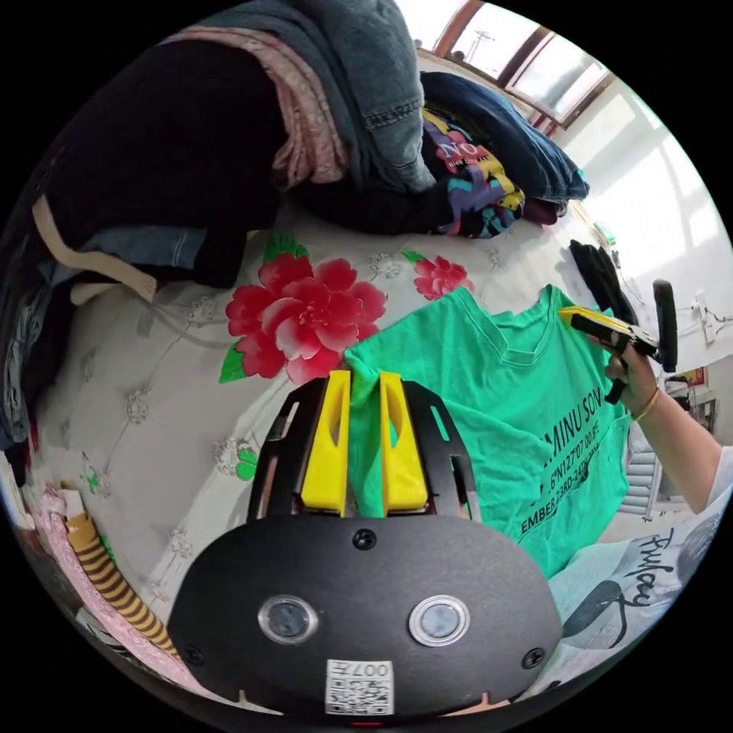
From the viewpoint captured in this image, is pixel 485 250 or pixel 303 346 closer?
pixel 303 346

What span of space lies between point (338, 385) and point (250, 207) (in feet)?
0.565

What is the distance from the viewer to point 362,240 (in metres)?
0.226

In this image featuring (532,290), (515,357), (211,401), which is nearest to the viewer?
(211,401)

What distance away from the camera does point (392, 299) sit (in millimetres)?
218

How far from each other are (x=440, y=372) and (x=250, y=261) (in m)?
0.229

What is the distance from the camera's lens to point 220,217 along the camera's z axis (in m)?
0.123

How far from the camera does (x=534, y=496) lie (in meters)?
0.185

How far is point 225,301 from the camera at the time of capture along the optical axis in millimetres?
180

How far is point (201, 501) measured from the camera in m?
0.137

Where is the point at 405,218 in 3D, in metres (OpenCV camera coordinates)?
(0.043, -0.181, 0.213)

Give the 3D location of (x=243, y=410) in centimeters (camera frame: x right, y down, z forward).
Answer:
(-10.8, 3.2, 16.6)

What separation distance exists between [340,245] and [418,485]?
0.243m

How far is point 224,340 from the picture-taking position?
17.3 centimetres

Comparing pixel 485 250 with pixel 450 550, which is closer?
pixel 450 550

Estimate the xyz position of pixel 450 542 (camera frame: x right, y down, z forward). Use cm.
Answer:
(2.2, 4.5, 4.4)

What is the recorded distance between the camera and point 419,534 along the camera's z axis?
4.7 cm

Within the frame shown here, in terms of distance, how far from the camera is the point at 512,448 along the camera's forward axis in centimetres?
19.3

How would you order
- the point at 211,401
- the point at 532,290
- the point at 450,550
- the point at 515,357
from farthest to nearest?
1. the point at 532,290
2. the point at 515,357
3. the point at 211,401
4. the point at 450,550

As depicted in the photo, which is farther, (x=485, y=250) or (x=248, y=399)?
(x=485, y=250)

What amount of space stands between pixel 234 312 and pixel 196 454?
0.137m

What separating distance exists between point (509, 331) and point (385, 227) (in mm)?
199

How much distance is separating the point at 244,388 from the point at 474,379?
0.726ft
